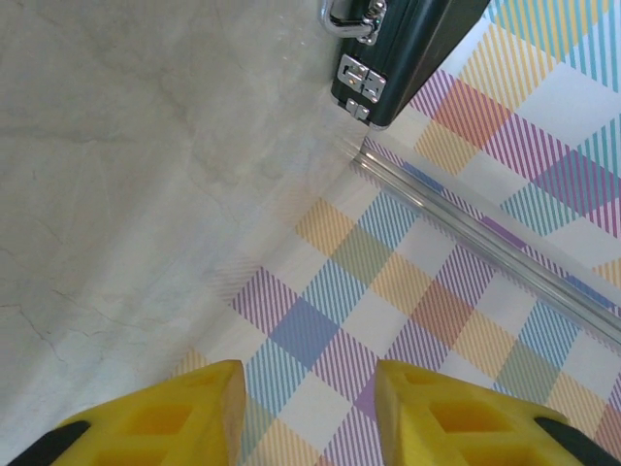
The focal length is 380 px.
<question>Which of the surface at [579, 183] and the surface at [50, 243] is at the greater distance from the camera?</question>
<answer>surface at [579, 183]</answer>
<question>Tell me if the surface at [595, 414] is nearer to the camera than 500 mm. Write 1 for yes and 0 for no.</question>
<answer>0</answer>
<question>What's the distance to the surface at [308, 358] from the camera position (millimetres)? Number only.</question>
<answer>628</answer>
